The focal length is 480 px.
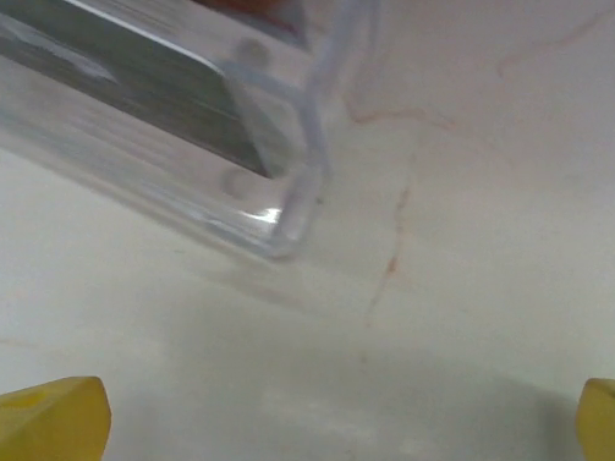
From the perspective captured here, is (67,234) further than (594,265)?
Yes

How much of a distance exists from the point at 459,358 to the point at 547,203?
0.133ft

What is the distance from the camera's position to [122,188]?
0.391 feet

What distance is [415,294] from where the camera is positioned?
0.360 feet

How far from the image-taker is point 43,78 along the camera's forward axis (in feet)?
0.39

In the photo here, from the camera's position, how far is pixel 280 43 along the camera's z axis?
0.11 m

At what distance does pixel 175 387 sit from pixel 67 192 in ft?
0.18

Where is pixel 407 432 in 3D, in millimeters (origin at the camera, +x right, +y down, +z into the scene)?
(24, 48, 113)

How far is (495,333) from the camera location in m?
0.11

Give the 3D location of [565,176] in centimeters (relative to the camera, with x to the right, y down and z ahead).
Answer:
(5.7, -1.2, 10.2)

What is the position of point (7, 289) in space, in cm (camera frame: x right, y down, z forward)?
(-7.7, 1.5, 12.7)

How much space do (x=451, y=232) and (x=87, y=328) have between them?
0.09 metres

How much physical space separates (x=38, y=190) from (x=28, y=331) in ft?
0.12

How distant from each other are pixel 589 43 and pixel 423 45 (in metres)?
0.04

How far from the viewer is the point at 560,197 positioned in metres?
0.10

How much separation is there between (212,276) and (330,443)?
0.05 metres

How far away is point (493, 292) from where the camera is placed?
107 millimetres

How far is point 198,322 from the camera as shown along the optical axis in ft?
0.39

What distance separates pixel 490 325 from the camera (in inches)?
4.23
